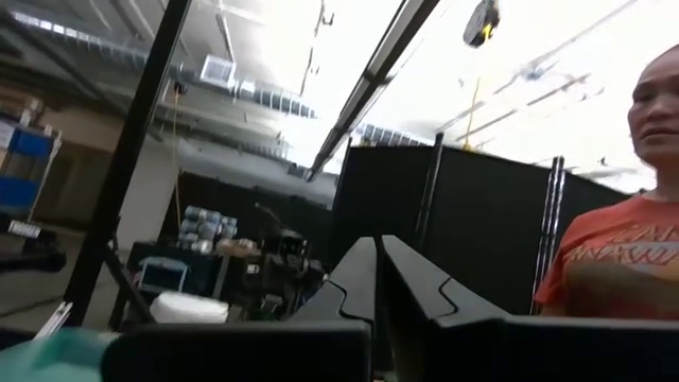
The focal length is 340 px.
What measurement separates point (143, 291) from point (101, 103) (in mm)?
2900

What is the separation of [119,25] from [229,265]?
2.935m

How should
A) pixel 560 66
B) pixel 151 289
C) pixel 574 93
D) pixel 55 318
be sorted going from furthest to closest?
pixel 574 93 → pixel 560 66 → pixel 151 289 → pixel 55 318

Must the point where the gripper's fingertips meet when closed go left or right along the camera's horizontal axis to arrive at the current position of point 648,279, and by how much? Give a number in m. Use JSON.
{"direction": "right", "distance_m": 0.453}

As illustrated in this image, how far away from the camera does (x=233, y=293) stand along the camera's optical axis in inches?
105.65

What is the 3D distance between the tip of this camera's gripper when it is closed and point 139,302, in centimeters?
75.6

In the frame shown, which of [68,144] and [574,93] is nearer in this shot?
[574,93]

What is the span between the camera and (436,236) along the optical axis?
148.4 cm

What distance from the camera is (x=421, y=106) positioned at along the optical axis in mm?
3779

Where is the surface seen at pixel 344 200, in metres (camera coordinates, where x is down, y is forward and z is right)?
(0.036, 1.761, 0.013)

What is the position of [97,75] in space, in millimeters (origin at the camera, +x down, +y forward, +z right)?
(-1395, 4048, -2913)

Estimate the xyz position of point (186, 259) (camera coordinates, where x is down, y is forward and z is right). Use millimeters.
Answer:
(508, 2615, -1189)

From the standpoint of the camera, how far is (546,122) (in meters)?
3.486

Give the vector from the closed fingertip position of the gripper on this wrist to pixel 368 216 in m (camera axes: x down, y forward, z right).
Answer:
(0.097, 1.550, 0.120)

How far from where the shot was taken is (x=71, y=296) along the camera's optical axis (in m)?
0.671

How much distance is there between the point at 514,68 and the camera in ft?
9.749

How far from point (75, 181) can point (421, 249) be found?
165.53 inches

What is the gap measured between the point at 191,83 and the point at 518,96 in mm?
3540

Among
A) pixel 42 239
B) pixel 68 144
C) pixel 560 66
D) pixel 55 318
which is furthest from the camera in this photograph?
pixel 68 144

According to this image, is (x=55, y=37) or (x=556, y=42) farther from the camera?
(x=55, y=37)

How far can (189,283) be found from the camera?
2.573 m

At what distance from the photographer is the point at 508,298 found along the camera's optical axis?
143.4cm

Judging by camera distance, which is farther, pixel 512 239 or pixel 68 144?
pixel 68 144

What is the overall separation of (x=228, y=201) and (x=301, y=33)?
223.2 centimetres

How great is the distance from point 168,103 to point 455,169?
4.245 m

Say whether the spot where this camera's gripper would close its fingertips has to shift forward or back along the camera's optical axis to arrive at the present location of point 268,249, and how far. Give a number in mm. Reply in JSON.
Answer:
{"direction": "forward", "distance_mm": 609}

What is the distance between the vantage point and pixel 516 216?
58.50 inches
